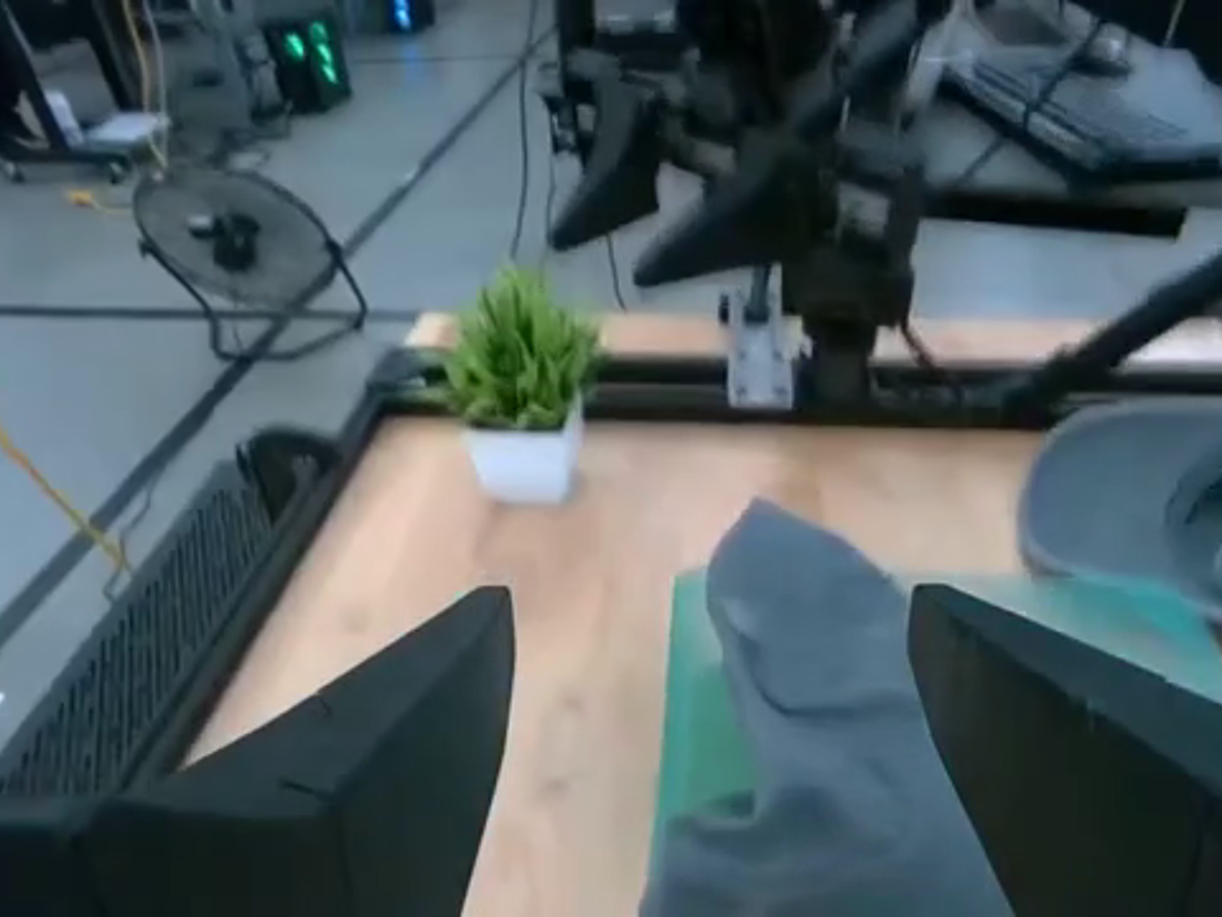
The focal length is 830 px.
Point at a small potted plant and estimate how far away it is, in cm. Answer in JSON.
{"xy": [520, 365], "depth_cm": 50.9}
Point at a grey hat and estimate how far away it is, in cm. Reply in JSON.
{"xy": [1187, 497], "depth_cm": 51.7}
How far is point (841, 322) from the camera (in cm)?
61.0
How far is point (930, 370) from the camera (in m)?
0.659
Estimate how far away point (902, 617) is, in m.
0.326
